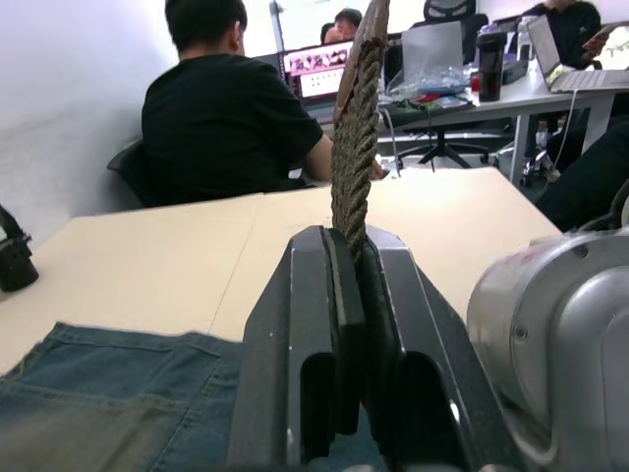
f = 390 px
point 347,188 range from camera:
8.8 centimetres
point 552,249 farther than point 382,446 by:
9.4 centimetres
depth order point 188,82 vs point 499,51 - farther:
Point 499,51
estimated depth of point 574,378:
15.0 centimetres
